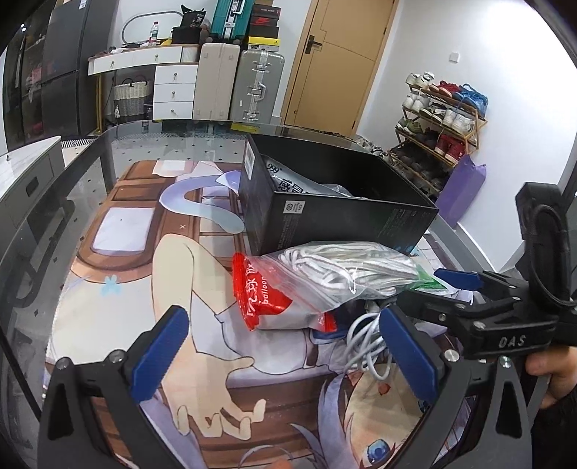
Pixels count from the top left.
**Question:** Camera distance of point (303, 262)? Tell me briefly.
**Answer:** The camera is 14.4 cm from point (303, 262).

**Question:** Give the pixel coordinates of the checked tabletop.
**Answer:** I can't tell, because I don't see any checked tabletop.

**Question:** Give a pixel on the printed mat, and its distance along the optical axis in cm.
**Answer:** (138, 291), 13.4 cm

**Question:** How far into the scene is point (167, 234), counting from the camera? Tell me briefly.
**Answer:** That's 18.3 cm.

